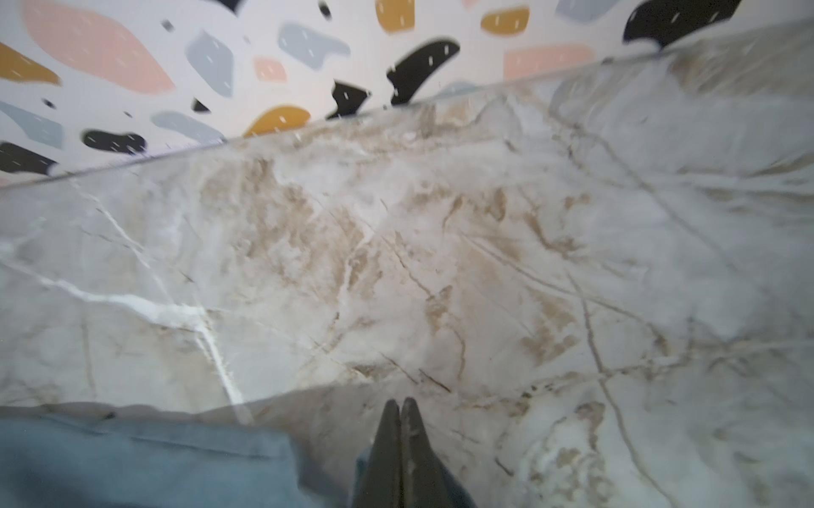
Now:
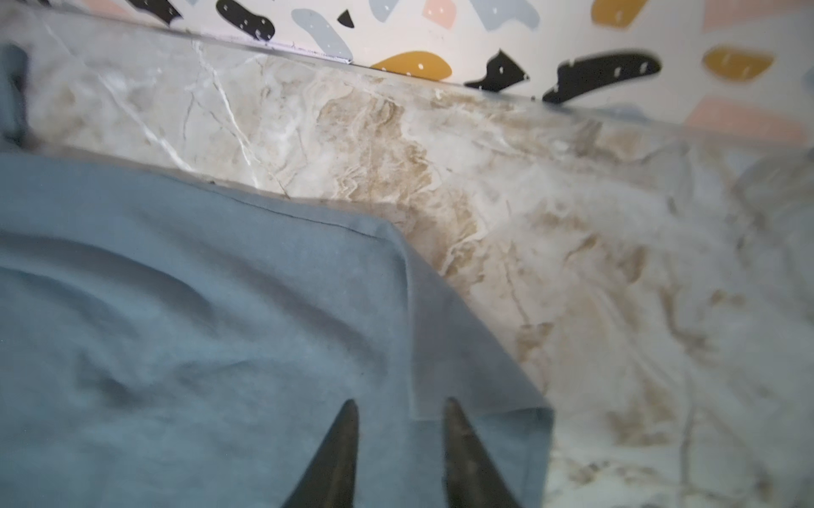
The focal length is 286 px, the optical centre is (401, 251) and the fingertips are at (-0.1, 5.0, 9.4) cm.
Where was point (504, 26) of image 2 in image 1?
[326, 61]
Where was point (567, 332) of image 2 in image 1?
[465, 287]
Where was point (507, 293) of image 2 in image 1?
[405, 277]
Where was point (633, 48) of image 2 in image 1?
[430, 39]
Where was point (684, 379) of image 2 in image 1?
[569, 281]
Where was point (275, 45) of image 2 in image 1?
[152, 153]
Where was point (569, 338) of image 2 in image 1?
[467, 291]
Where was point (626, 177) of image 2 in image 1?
[468, 138]
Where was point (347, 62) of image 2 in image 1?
[221, 141]
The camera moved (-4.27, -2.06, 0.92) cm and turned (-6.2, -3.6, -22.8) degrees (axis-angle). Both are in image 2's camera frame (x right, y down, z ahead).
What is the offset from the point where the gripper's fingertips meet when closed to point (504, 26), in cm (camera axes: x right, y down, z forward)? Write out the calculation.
Match in image 1: (326, 61)
Lens distortion: small, but non-square pixels can throw off triangulation
Depth by eye ≈ 15.6 cm
Right of the camera ≈ 5.6 cm
Down from the camera ≈ -11.5 cm
Offset = (right, down, depth) - fingertips = (5.6, -11.5, 15.6) - (-0.1, 5.0, 9.4) = (5.7, -16.5, 6.2) cm
Would the fingertips close on that exact spot? no
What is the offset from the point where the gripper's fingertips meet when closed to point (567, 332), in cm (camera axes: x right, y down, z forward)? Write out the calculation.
Match in image 1: (465, 287)
Lens distortion: small
Corrected for the turn = (465, 287) rotated by (6.2, 3.6, 22.8) degrees = (470, 282)
Disparity in x = 470 - 567 = -97 px
Pixels from centre = 470 - 401 = 69 px
Depth = (focal length * move right - pixels from centre * move ahead) / disparity = (286 * (-4.27) - 69 * 0.92) / (-97) = (-1221.22 - 63.48) / (-97) = -1284.7 / (-97) = 13.2 cm
Right of the camera ≈ 7.7 cm
Down from the camera ≈ 3.5 cm
Offset = (right, down, depth) - fingertips = (7.7, 3.5, 13.2) - (-0.1, 5.0, 9.4) = (7.8, -1.5, 3.8) cm
Would the fingertips close on that exact spot? no
